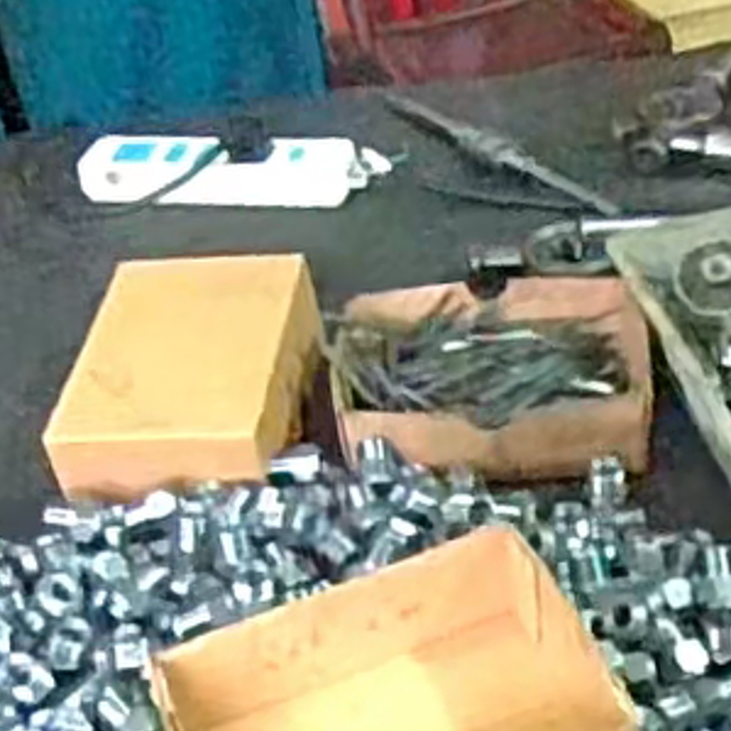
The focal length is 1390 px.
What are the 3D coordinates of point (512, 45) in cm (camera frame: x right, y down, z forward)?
(20.3, -44.1, 192.9)

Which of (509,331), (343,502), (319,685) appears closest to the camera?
(319,685)

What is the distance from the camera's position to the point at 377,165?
1.027m

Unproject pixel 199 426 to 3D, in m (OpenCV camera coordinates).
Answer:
(-0.087, 0.032, 0.733)

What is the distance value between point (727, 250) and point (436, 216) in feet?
0.915

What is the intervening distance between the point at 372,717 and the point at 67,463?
26.0cm

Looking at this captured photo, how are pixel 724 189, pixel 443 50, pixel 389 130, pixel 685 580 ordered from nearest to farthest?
pixel 685 580
pixel 724 189
pixel 389 130
pixel 443 50

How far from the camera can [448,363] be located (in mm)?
788

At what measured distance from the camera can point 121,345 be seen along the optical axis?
791 millimetres

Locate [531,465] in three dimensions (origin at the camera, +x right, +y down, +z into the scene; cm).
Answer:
(8.8, 5.3, 73.0)

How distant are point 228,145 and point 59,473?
1.182 ft

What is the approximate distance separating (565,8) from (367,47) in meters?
0.280

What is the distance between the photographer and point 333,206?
1009 millimetres

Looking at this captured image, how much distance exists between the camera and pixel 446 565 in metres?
0.569

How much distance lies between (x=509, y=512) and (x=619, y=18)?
1.339 metres

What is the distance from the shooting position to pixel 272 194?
101.4cm

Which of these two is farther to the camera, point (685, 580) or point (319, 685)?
point (685, 580)

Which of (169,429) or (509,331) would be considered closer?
(169,429)

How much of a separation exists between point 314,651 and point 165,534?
17.4 cm

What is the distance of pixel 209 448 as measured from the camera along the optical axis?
0.731m

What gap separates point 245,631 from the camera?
53.8 cm

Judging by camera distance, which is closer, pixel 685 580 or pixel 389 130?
pixel 685 580

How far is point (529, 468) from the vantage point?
0.731 meters
